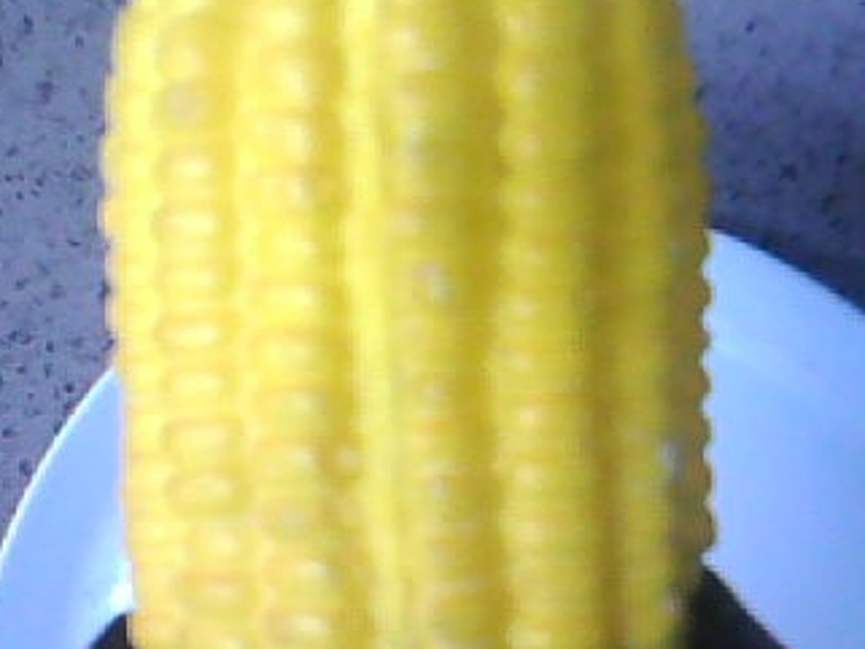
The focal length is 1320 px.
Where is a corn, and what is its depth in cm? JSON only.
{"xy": [402, 216], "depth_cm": 9.3}
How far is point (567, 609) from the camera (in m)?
0.094
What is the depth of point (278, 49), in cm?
9.7
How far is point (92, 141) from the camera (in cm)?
26.9
